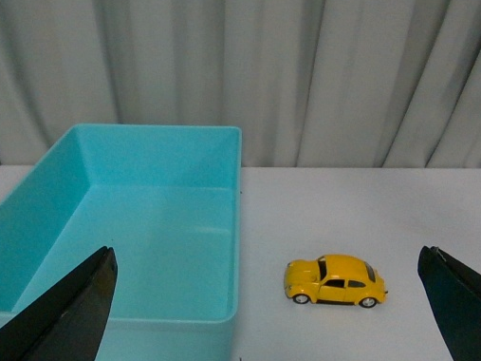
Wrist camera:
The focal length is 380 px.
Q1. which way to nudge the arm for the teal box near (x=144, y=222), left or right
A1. Left.

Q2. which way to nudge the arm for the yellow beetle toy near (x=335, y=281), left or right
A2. Right.

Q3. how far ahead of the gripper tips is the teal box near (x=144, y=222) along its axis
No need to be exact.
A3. 0.33 m.

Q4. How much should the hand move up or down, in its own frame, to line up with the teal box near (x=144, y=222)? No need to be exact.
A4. Down: 0.25 m.

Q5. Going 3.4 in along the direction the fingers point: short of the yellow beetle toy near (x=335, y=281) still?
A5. Yes.

